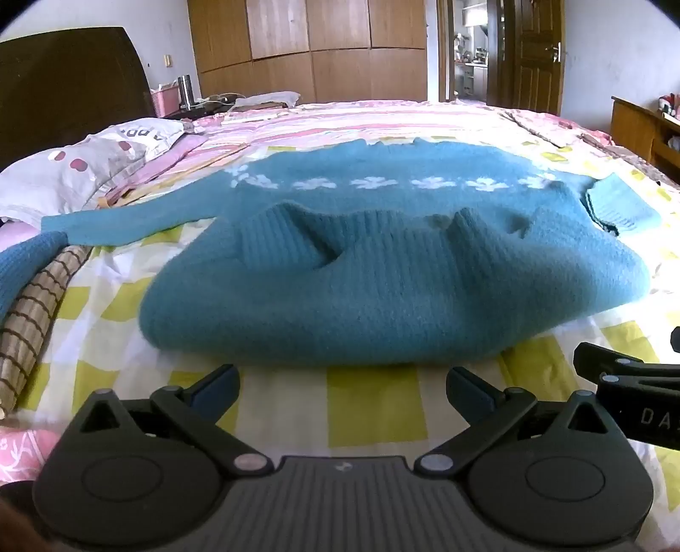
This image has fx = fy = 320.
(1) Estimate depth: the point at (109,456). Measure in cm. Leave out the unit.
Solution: 5.0
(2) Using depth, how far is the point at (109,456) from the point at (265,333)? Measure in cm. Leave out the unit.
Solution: 11.9
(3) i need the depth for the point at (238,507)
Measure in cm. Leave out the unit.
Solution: 4.5
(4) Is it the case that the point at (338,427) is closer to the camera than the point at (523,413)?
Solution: No
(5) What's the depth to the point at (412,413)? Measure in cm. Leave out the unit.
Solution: 16.6
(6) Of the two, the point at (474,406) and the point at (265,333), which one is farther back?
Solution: point at (265,333)
